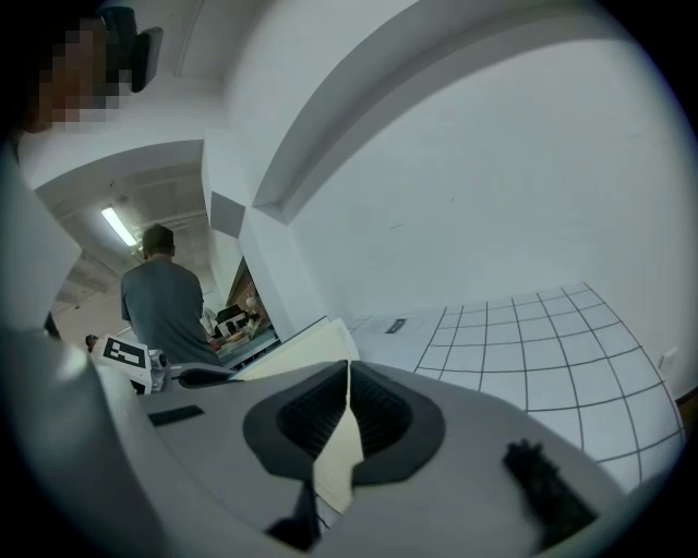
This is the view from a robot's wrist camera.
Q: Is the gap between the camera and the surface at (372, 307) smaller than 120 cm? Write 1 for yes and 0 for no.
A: 1
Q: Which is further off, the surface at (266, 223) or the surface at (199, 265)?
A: The surface at (199, 265)
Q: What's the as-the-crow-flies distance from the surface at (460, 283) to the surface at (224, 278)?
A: About 328.3 cm
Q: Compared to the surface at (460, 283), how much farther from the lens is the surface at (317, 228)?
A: About 31.2 cm
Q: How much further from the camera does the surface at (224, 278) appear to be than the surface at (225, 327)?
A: About 91.7 cm
